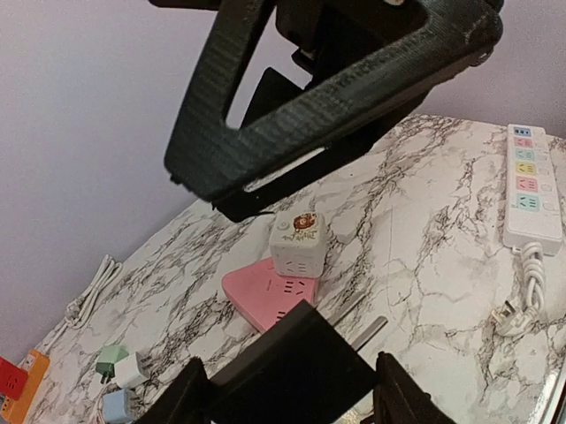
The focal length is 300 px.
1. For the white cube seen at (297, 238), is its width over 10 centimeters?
No
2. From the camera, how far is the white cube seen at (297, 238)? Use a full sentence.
The estimated depth of the white cube seen at (297, 238) from the camera is 31.7 centimeters.
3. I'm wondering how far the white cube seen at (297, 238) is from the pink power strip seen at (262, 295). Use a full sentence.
The white cube seen at (297, 238) lies at a distance from the pink power strip seen at (262, 295) of about 8.1 centimeters.
